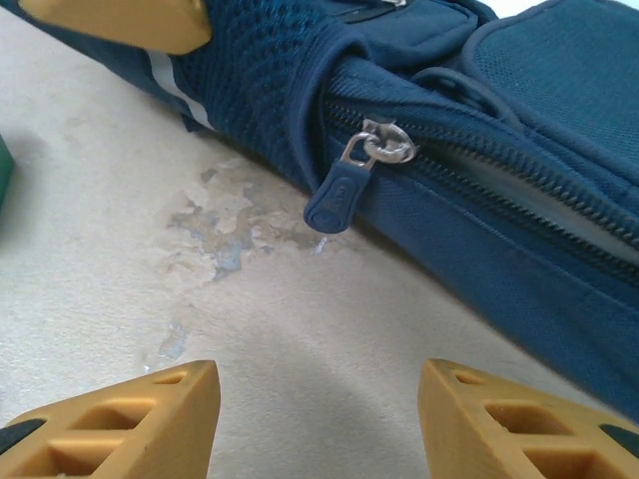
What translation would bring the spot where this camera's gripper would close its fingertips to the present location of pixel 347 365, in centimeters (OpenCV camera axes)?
(1.2, 1.8, 6.3)

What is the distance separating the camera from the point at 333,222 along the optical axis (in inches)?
4.44

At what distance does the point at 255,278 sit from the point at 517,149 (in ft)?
0.404

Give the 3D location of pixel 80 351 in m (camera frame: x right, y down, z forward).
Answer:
(-0.088, 0.043, 0.145)

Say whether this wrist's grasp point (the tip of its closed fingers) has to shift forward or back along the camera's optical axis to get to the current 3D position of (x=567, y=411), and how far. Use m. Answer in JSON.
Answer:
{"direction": "back", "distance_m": 0.027}

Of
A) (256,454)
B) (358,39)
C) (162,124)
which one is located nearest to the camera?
(358,39)

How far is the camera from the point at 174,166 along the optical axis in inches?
8.14

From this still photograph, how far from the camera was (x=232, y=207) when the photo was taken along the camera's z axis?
19.6cm

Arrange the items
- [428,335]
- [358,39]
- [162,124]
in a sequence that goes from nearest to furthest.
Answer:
1. [358,39]
2. [428,335]
3. [162,124]

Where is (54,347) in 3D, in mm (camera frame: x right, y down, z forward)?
(-97, 41, 144)

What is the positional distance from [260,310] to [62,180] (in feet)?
0.390

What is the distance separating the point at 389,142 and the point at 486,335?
12.3cm

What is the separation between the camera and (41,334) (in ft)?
0.478

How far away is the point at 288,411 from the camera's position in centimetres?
14.3

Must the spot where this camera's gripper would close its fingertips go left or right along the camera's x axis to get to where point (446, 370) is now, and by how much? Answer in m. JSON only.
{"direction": "right", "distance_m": 0.027}

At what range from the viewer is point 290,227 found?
0.194m

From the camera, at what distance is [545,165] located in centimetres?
7.7

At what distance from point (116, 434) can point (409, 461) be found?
0.113 metres

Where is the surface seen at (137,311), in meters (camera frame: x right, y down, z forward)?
(-0.072, 0.030, 0.157)

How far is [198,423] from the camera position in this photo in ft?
0.263

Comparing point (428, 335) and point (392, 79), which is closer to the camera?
point (392, 79)

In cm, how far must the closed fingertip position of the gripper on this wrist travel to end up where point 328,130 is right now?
6.0

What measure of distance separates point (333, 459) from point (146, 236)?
4.80 inches

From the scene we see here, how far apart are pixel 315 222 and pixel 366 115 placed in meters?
0.036

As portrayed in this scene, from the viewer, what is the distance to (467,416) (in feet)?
0.216

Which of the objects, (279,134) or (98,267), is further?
(98,267)
